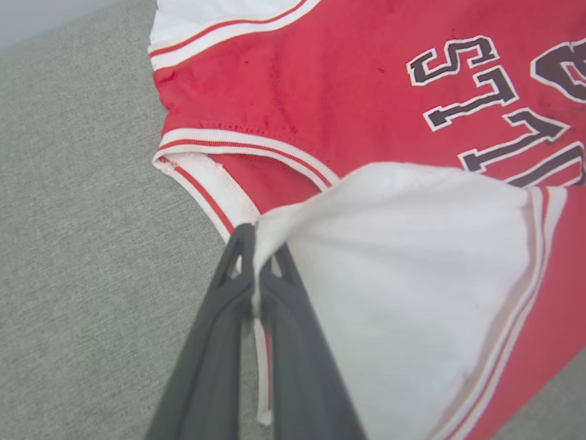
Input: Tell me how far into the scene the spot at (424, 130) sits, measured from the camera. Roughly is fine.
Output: About 8 in
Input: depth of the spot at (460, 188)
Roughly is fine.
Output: About 6 in
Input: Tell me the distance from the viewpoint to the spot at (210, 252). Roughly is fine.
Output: About 7 in
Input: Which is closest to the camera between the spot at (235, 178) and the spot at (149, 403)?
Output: The spot at (149, 403)
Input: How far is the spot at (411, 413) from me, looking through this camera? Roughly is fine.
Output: About 5 in
